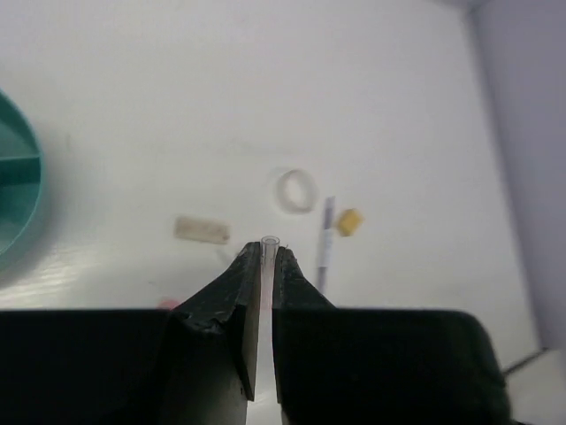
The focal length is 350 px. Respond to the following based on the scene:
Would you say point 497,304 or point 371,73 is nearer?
point 371,73

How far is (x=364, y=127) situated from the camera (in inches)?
22.28

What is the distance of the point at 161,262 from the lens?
357 millimetres

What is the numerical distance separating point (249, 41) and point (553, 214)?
2.032 feet

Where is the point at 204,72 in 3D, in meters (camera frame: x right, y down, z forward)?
(-0.098, -0.179, 0.433)

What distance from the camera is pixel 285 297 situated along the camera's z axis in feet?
0.290

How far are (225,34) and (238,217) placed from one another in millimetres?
251

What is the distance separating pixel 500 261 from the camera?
689mm

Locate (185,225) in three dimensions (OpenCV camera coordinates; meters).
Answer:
(-0.106, 0.011, 0.378)

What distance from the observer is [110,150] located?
0.355 metres

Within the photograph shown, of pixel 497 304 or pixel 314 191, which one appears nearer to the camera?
pixel 314 191

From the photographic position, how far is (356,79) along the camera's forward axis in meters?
0.583

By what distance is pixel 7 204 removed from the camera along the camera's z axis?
28.0 cm

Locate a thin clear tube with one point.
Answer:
(269, 241)

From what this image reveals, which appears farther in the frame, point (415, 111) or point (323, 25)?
point (415, 111)

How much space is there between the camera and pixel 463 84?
74.7 cm

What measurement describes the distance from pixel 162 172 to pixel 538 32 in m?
0.715

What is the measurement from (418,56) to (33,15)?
648mm
